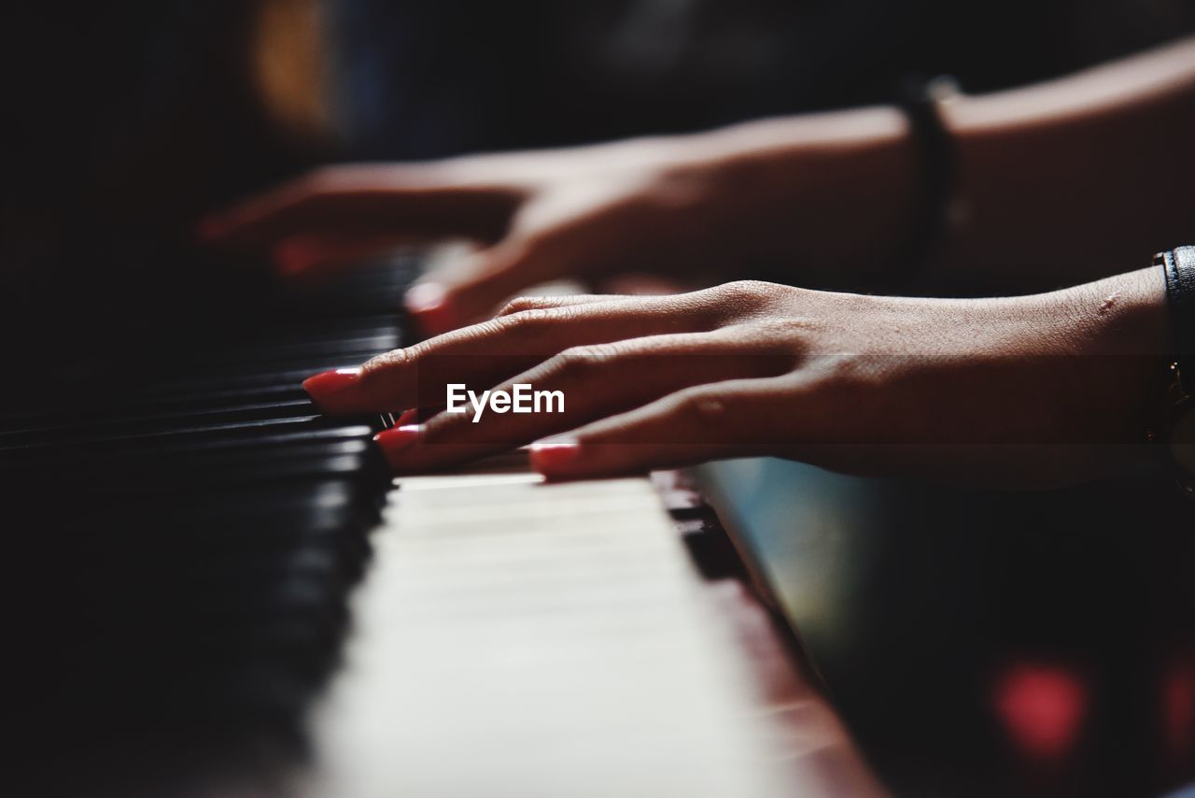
### From where this photo was taken, how far away is the black bracelet at <929, 170>?
[A] 137 millimeters [B] 260 millimeters
[B]

### Need to know the nearer one: the spot at pixel <475, 636> or the spot at pixel <1075, 201>.
[A] the spot at pixel <1075, 201> [B] the spot at pixel <475, 636>
[B]

### Say the depth of the spot at pixel <777, 652>.
[A] 58 millimeters [B] 113 millimeters
[B]

### Distance of the spot at pixel <777, 652> relative to the spot at pixel <475, 636>?
[A] 70 millimeters [B] 35 millimeters
[B]

### From where this photo was taken, how far away is the spot at pixel <455, 559>?
[A] 128 millimeters [B] 83 millimeters
[A]

